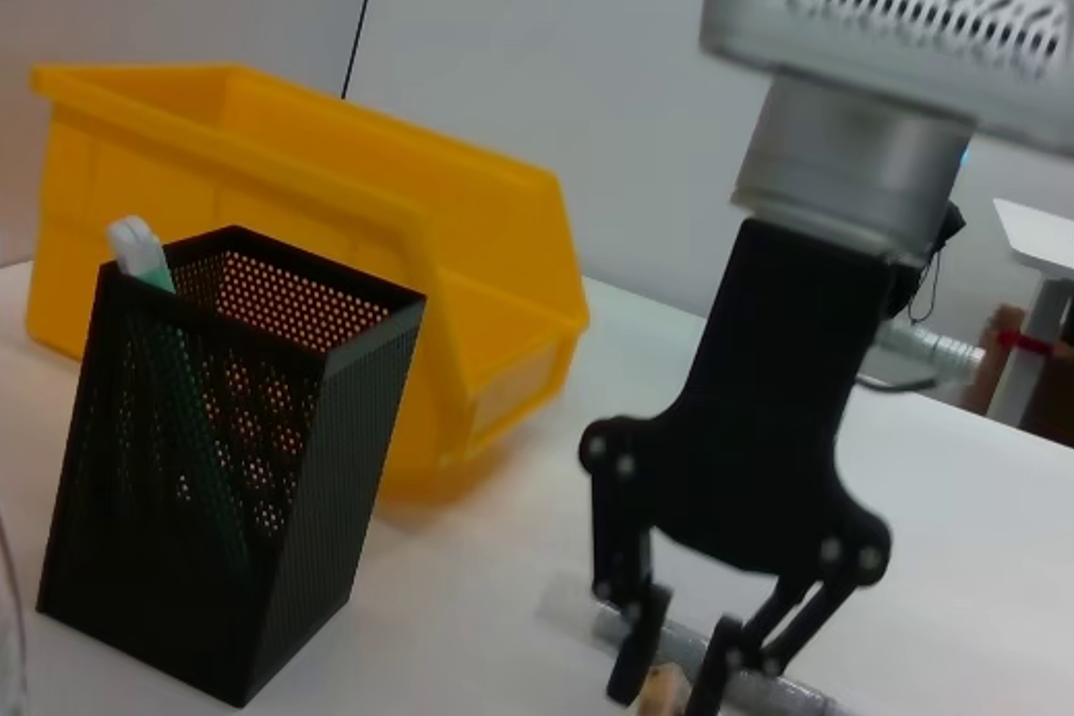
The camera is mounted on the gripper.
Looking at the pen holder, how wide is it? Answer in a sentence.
I'd put it at 96 mm.

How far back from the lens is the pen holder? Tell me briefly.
About 334 mm.

